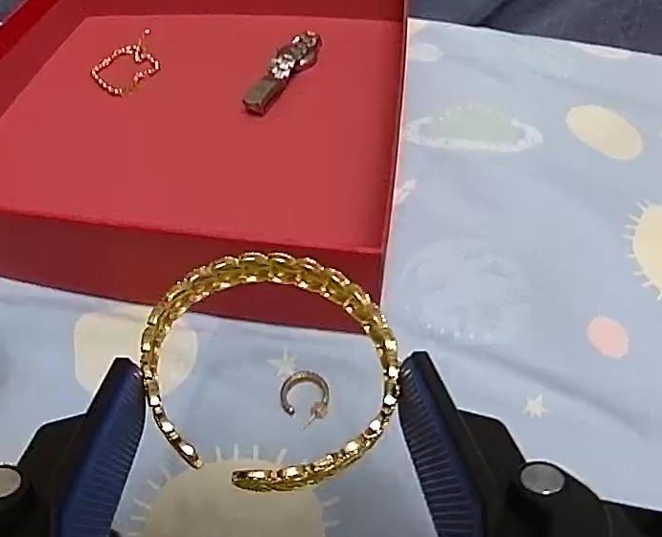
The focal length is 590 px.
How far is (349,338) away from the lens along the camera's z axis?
22.2cm

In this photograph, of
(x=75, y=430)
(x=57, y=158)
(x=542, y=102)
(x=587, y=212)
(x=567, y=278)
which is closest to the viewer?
(x=75, y=430)

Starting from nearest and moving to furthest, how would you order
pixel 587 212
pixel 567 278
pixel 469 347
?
1. pixel 469 347
2. pixel 567 278
3. pixel 587 212

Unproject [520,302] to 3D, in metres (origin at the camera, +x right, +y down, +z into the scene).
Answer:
(0.077, 0.015, 0.232)

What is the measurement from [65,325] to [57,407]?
0.122 feet

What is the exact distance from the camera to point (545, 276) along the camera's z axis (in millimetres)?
240

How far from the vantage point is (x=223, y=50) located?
348mm

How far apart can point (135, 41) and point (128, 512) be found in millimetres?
304

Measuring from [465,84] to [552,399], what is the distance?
19.2cm

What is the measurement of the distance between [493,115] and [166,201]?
17.9 cm

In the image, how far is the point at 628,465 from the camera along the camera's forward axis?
18.7 cm

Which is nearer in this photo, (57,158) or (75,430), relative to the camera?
(75,430)

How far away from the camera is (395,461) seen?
0.193 meters

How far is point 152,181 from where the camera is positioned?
0.906 feet

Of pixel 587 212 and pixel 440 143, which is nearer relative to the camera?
pixel 587 212

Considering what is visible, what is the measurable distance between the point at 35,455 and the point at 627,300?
0.752ft

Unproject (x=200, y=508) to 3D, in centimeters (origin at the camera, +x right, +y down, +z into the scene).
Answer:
(-4.1, 8.1, 18.1)

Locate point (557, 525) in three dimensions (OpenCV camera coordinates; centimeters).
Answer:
(3.2, 3.6, 7.2)

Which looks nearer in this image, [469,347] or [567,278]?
[469,347]

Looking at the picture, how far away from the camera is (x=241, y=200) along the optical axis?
0.267 meters

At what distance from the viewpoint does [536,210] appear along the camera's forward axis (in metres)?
0.264

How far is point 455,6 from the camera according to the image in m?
0.743

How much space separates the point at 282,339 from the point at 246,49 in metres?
0.208
